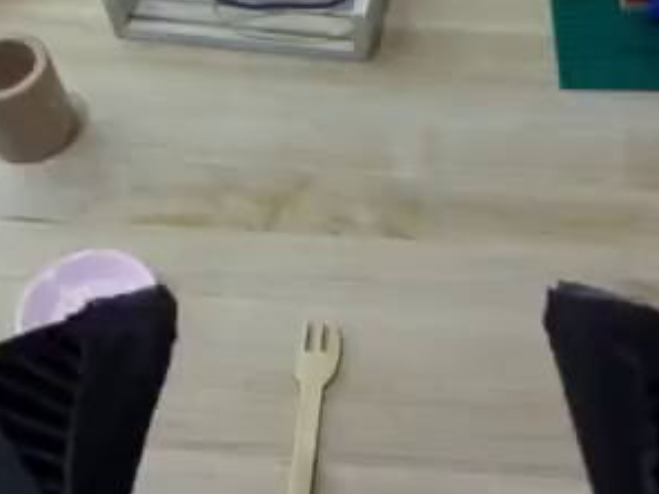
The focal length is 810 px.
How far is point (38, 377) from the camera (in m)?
0.145
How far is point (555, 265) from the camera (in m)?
0.469
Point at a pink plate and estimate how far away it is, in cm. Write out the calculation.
Pixel: (90, 277)
Edge pixels: (18, 305), (137, 260)
Apparent size = sqrt((137 - 18)**2 + (305 - 260)**2) = 127 px
Physical size ~ 6.8 cm
Depth = focal length * physical size / apparent size = 810 * 6.8 / 127 = 43.4 cm
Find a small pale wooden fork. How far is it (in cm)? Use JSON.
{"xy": [317, 354], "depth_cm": 43.8}
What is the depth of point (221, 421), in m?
0.422
